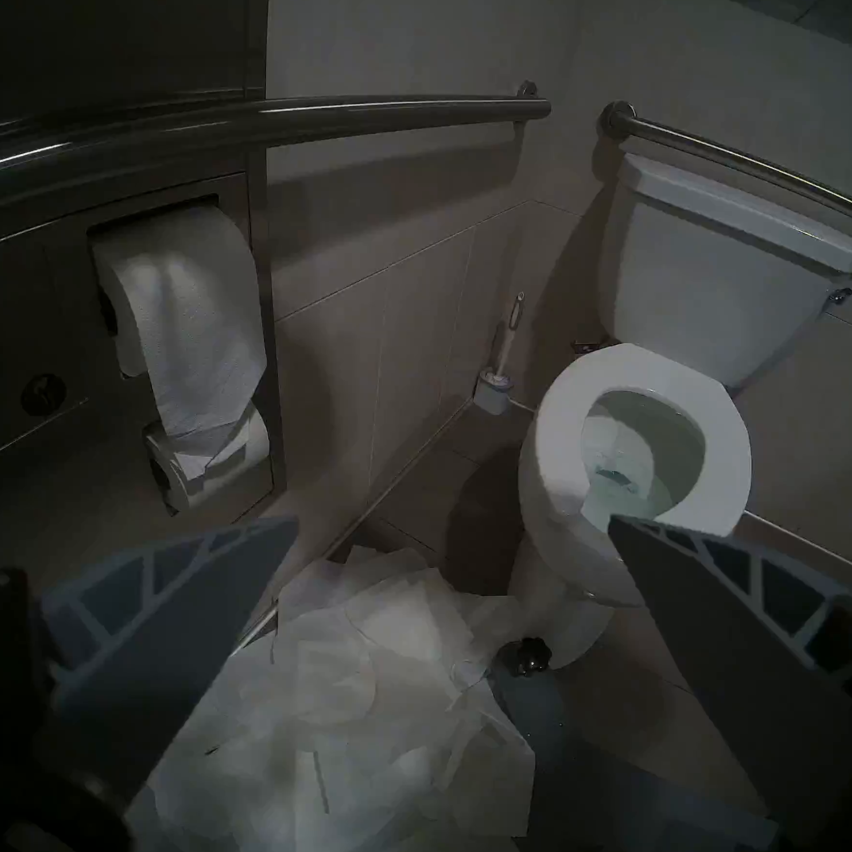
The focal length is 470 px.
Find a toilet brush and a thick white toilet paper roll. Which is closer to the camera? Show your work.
Toilet brush: pixel (493, 384), depth ≈ 139.6 cm
Thick white toilet paper roll: pixel (183, 264), depth ≈ 36.0 cm
Compare the depths: 36.0 < 139.6
Answer: thick white toilet paper roll
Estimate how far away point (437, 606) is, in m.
0.86
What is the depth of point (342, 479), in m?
0.91
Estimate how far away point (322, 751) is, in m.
0.63
